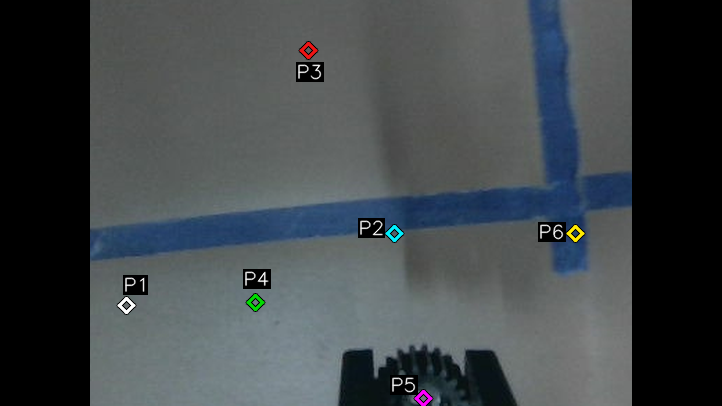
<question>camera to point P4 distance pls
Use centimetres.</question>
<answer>19.8 cm</answer>
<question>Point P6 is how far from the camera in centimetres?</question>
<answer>18.1 cm</answer>
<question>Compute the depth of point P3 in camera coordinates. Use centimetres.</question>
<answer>17.7 cm</answer>
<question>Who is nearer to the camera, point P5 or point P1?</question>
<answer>point P5</answer>
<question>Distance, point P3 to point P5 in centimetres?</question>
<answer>9.9 cm</answer>
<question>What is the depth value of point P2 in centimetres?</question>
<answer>18.7 cm</answer>
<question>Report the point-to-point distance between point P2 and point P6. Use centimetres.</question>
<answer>5.1 cm</answer>
